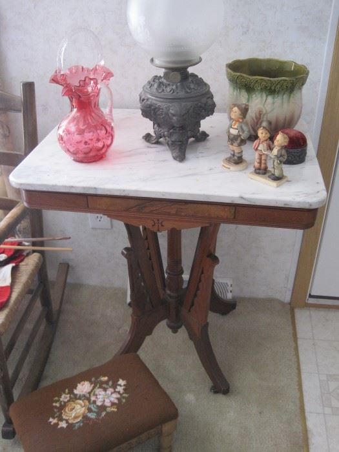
I'm wondering whether the victorian marble top table seen at x=173, y=210 is less wide than 0.6 meters.
Answer: nope
Please tell me how long the white marble slab seen at x=164, y=171 is. In metres, please. Leave out the unit.
Answer: 0.72
How much is the distance from the white marble slab seen at x=164, y=171 to the victorian marble top table seen at x=173, y=210 (metres)? Leave out the unit.
Answer: 0.11
Let me know the depth of the white marble slab seen at x=164, y=171. In metres, please. Leave out the unit.
Answer: 1.73
